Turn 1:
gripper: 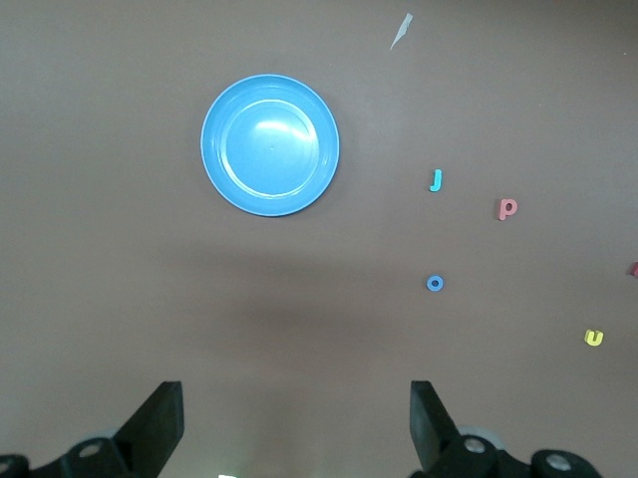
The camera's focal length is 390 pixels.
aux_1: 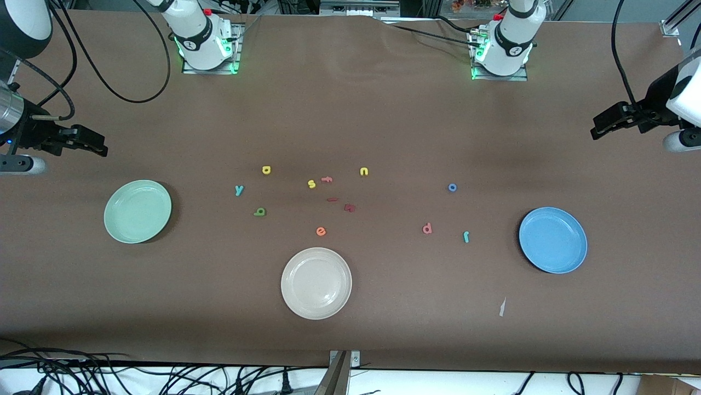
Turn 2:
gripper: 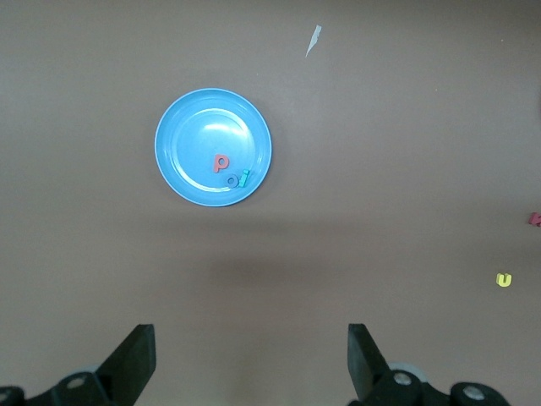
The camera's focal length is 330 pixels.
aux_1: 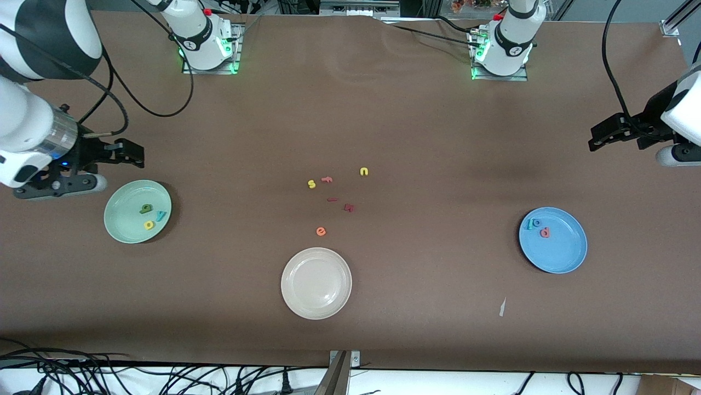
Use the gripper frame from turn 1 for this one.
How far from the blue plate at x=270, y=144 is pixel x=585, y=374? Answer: 629 mm.
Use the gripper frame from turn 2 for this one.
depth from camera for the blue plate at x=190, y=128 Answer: 565 mm.
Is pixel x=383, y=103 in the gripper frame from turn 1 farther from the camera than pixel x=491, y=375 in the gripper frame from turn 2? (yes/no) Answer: No.
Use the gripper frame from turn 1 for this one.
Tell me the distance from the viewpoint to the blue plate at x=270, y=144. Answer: 568 mm.
